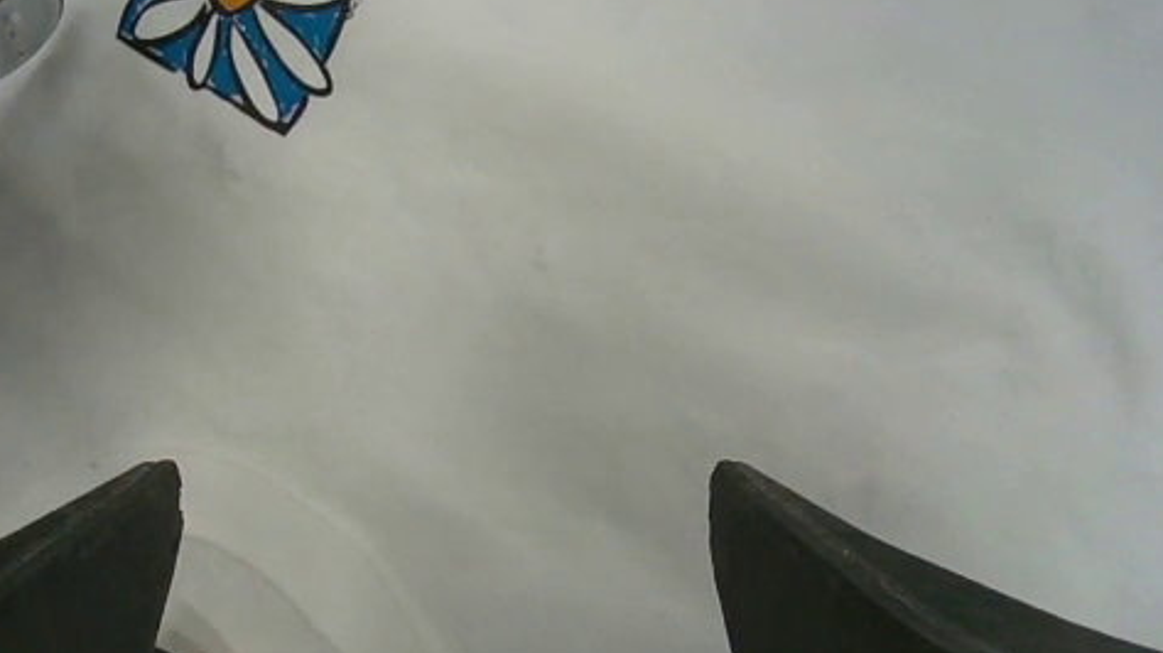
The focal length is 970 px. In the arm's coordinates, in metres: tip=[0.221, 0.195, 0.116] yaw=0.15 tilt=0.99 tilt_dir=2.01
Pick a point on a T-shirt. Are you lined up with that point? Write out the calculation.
T-shirt: at (501, 146)
Going straight down, the gripper lands at: (607, 461)
Offset right in the image ≈ -0.027 m
Offset up in the image ≈ 0.083 m
Image right, in the arm's axes = (cos(yaw), sin(yaw)) = (cos(0.15), sin(0.15)) = (0.989, 0.149)
Image up, in the arm's axes = (-sin(yaw), cos(yaw)) = (-0.149, 0.989)
Move = offset right × image right + offset up × image up = -0.027 × (0.989, 0.149) + 0.083 × (-0.149, 0.989) = (-0.039, 0.078) m
Goal = tip + move = (0.221, 0.195) + (-0.039, 0.078) = (0.182, 0.273) m
Length of the move = √((-0.039)² + 0.078²) = 0.087 m
Lined up (within 0.02 m)? 0.087 ≥ 0.02, so no
